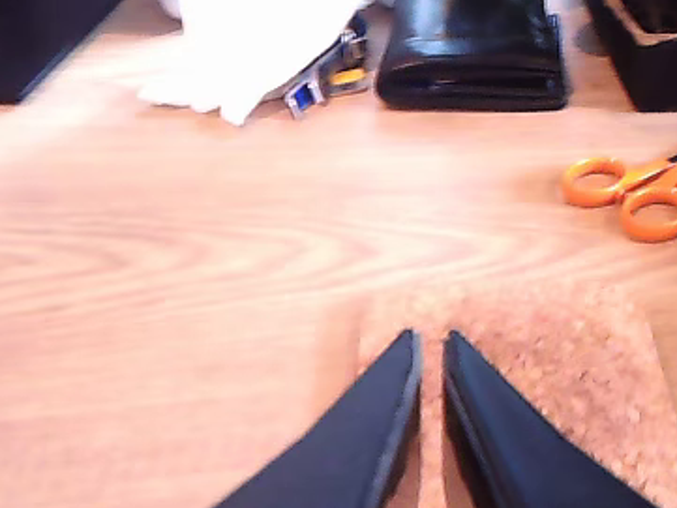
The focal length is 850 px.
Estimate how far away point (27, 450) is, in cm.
26.7
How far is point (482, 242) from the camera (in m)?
0.34
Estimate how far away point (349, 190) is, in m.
0.37
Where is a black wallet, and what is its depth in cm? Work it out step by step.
Location: (473, 42)
Edges: (389, 44), (559, 44)
Size in pixels = 559 - 389 = 170 px
Real size ≈ 8.7 cm
Distance = focal length * real size / size in pixels = 850 * 8.7 / 170 = 43.5 cm
